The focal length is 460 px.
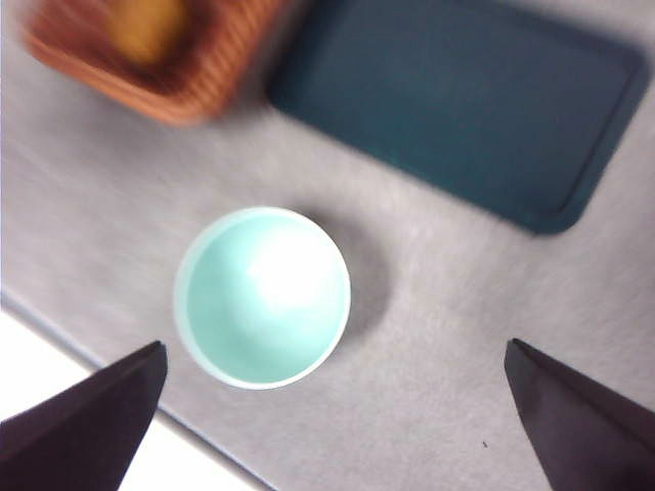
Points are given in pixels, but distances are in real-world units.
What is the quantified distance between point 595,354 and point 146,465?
0.34 metres

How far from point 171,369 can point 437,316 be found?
0.21m

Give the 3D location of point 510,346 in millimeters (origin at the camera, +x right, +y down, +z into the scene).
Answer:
(46, 27, 122)

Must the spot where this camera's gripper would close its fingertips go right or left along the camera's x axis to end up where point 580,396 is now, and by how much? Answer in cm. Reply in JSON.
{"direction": "right", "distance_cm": 4.7}

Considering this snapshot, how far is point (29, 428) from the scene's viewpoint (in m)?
0.08

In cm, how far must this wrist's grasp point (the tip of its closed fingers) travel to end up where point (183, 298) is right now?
22.2

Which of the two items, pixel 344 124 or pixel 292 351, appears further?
pixel 344 124

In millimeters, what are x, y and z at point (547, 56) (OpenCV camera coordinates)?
(162, -144, 355)

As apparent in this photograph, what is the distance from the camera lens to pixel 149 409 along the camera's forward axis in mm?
113

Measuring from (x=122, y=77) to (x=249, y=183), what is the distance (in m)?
0.13

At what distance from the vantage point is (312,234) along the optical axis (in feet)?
1.12

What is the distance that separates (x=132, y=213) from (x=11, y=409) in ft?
0.62

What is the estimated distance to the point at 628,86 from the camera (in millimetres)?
340

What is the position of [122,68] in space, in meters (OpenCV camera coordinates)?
(-0.186, -0.154, 0.404)

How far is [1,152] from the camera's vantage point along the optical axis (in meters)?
0.43

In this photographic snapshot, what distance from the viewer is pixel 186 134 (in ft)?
1.32

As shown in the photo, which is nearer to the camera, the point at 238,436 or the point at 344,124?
the point at 238,436

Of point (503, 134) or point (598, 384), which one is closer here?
point (598, 384)

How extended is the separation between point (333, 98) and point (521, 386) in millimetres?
313

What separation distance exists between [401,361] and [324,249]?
3.99 inches

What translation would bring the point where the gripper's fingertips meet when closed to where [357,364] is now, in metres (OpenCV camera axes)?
(0.015, 0.060, 0.217)

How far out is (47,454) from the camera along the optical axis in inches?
3.13

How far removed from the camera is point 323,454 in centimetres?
33.2

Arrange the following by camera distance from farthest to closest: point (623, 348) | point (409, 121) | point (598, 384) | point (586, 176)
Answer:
point (409, 121)
point (586, 176)
point (623, 348)
point (598, 384)

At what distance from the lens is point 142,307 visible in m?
0.38

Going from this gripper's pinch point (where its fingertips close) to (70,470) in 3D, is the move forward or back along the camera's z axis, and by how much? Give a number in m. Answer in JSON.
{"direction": "back", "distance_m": 0.038}

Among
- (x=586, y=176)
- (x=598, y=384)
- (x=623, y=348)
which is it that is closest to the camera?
(x=598, y=384)
